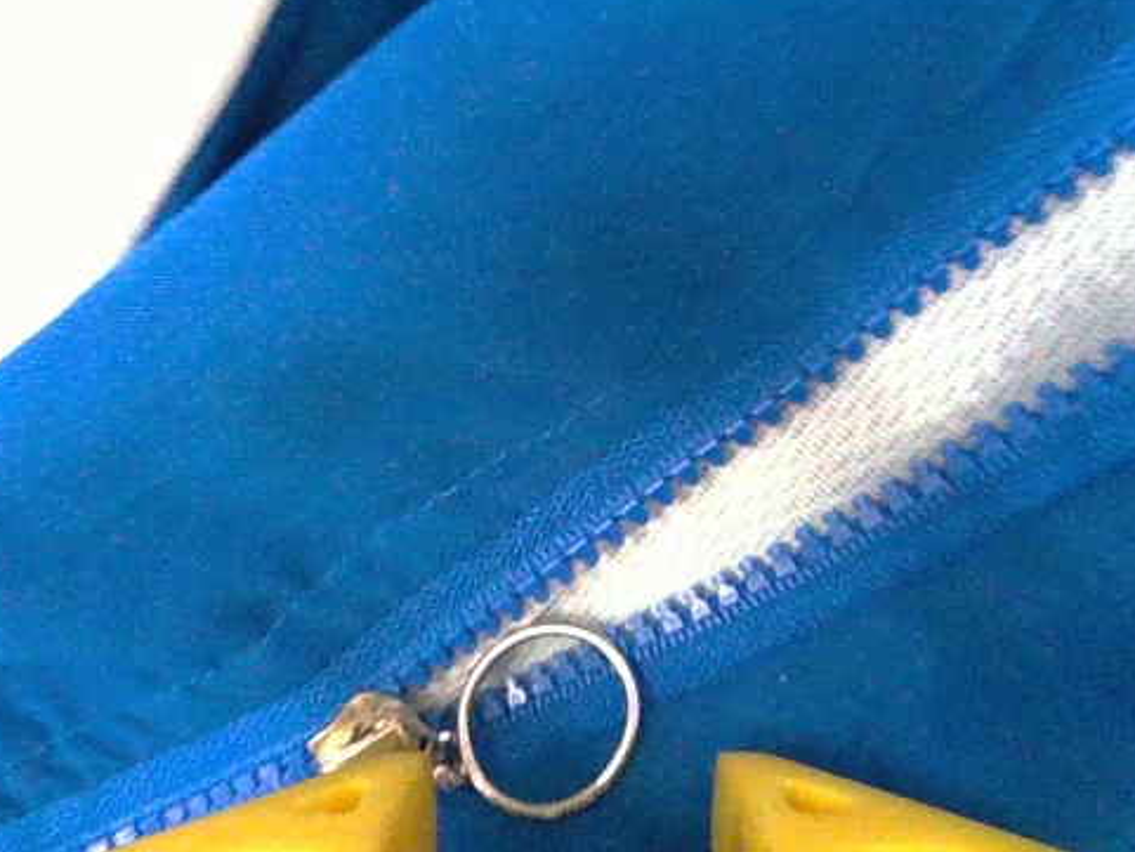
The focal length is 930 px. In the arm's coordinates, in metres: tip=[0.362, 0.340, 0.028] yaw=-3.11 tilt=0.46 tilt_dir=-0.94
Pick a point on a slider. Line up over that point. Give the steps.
Slider: at (374, 732)
Where the gripper would land: (584, 784)
Gap right in the picture ~ -0.021 m
Gap up in the picture ~ 0.007 m
Picture right, in the arm's axes = (cos(yaw), sin(yaw)) = (cos(-3.11), sin(-3.11)) = (-1.000, -0.032)
Picture up, in the arm's axes = (-sin(yaw), cos(yaw)) = (0.032, -1.000)
Move = gap right * picture right + gap up * picture up = -0.021 * (-1.000, -0.032) + 0.007 * (0.032, -1.000) = (0.021, -0.006) m
Goal = tip + move = (0.362, 0.340) + (0.021, -0.006) = (0.383, 0.334) m
Distance to move = sqrt(0.021**2 + (-0.006)**2) = 0.022 m
Lined up before moving (within 0.02 m)? 0.022 >= 0.02, so no
